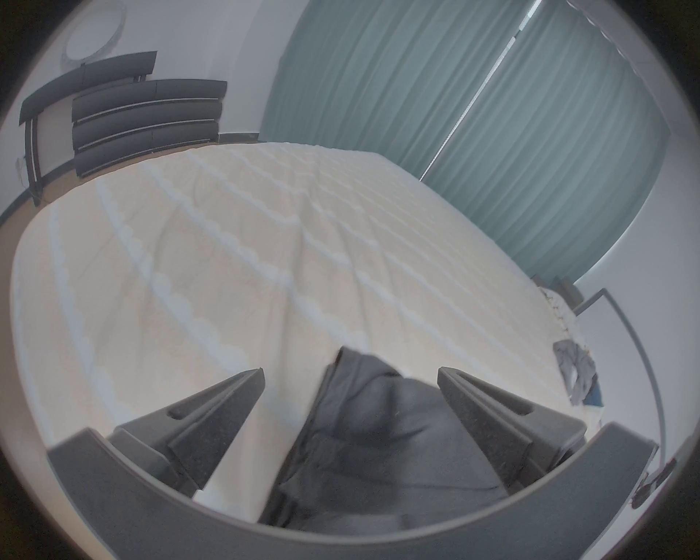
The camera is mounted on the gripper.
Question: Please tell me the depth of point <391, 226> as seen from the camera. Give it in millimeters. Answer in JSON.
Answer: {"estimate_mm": 345}

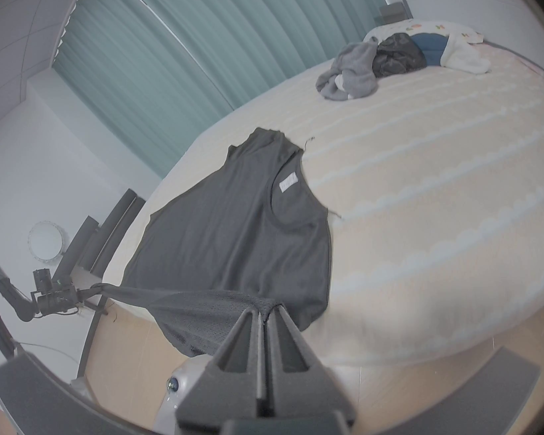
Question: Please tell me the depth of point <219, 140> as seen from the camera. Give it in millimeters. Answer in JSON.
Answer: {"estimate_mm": 775}

